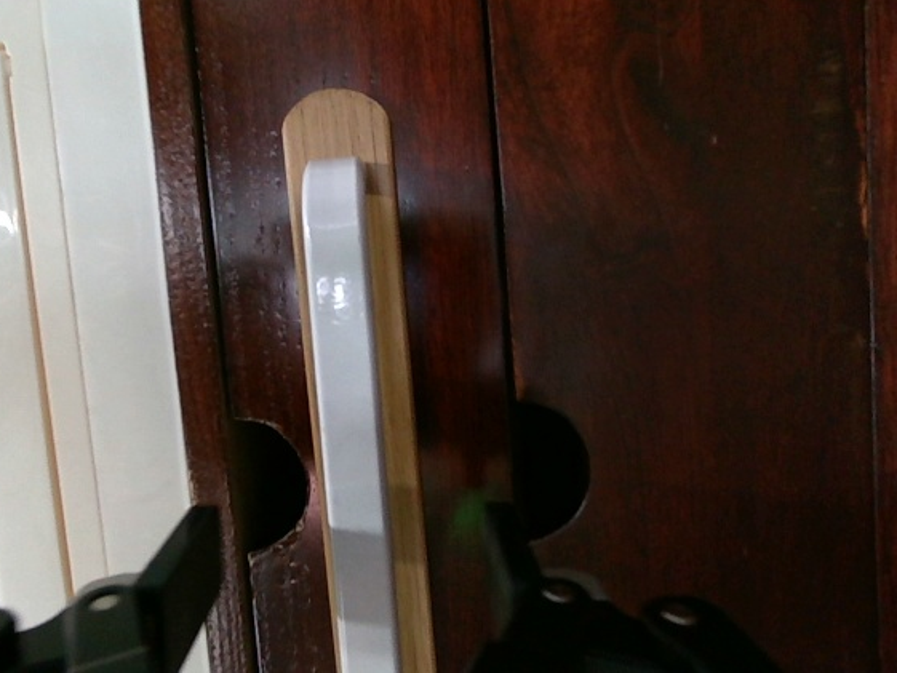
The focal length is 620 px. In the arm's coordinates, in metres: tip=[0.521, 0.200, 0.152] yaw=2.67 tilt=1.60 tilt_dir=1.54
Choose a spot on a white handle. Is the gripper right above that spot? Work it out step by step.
White handle: at (349, 386)
Where the gripper would land: (397, 493)
Gap right in the picture ≈ -0.037 m
Gap up in the picture ≈ -0.002 m
Picture right, in the arm's axes = (cos(yaw), sin(yaw)) = (cos(2.67), sin(2.67)) = (-0.891, 0.454)
Picture up, in the arm's axes = (-sin(yaw), cos(yaw)) = (-0.454, -0.891)
Move = gap right × picture right + gap up × picture up = -0.037 × (-0.891, 0.454) + (-0.002) × (-0.454, -0.891) = (0.034, -0.015) m
New position = tip + move = (0.521, 0.200) + (0.034, -0.015) = (0.555, 0.185) m
Distance to move = √(0.034² + (-0.015)²) = 0.037 m
Lined up (within 0.02 m)? 0.037 ≥ 0.02, so no
